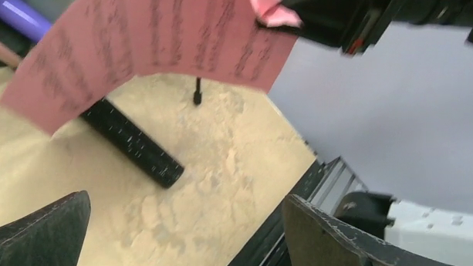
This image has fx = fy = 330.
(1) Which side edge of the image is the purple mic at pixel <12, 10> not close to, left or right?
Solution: right
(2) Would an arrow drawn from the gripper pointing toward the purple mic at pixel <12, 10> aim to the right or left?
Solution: left
